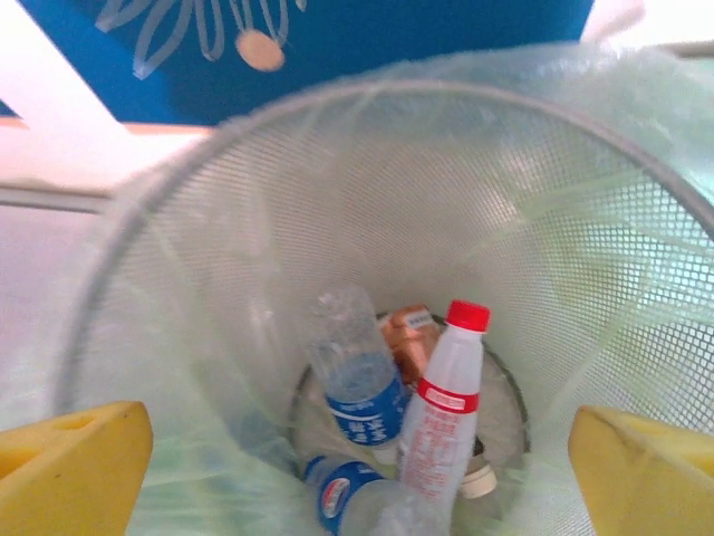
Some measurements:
Is distance camera to the surface at (433, 106) smaller than 0.3 m? (Y/N) Answer: Y.
Need depth of the bin at (223, 223) from the camera. Measure in metres. Roughly is fine. Leave out the unit. Answer: 0.22
How far do you reckon the bin at (223, 223) is from the surface at (38, 171)? Measure in metres. Roughly is fine. Leave out the unit. Answer: 0.51
